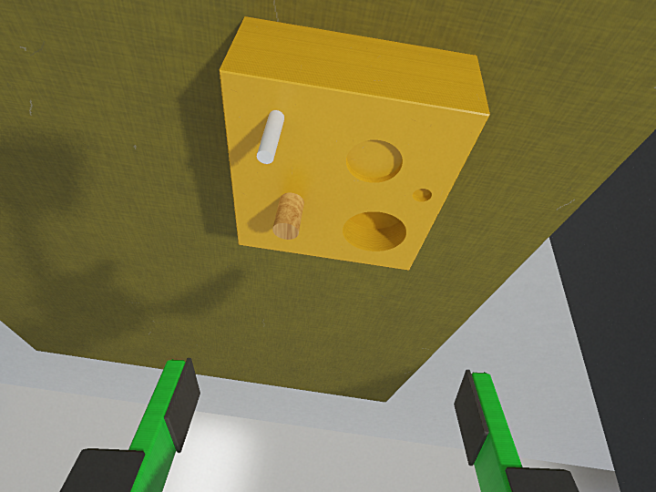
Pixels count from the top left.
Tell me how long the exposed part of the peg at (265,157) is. about 2.4 cm
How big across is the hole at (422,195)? about 0.9 cm
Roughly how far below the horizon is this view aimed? about 36 deg
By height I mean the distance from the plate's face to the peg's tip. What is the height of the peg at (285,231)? about 1.9 cm
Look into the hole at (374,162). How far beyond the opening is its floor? about 0.4 cm
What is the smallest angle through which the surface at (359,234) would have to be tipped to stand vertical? about 0 deg
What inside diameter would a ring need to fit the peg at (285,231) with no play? about 1.3 cm
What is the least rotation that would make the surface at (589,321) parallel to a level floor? about 90 deg
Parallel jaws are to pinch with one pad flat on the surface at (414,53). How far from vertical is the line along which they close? about 90 deg
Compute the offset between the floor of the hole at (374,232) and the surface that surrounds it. about 1.7 cm
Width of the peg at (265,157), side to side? about 0.6 cm
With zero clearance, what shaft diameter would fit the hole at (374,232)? about 3.4 cm
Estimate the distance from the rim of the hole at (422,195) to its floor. about 0.4 cm
